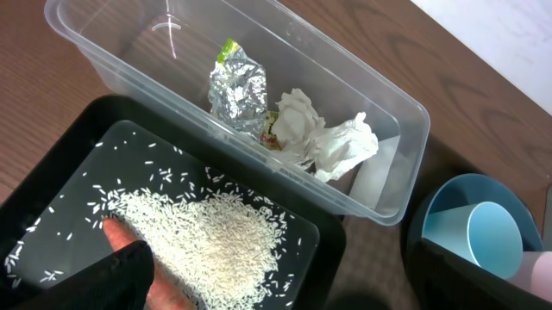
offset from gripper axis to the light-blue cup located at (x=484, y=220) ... 22.8 cm right, 12.7 cm down
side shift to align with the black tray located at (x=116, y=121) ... 15.7 cm left
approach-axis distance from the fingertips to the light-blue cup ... 17.3 cm
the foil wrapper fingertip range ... 22.6 cm
